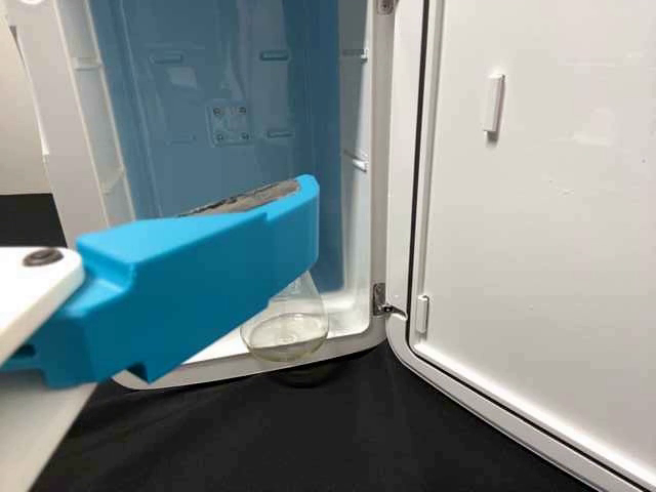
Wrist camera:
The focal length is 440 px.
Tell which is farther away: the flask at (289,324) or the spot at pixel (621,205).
flask at (289,324)

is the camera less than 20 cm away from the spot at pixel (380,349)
no

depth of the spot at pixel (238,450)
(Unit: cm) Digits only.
34.9

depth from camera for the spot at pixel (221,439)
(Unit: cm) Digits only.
35.9

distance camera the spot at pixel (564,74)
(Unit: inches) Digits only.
10.2

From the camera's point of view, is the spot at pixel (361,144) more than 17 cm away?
yes

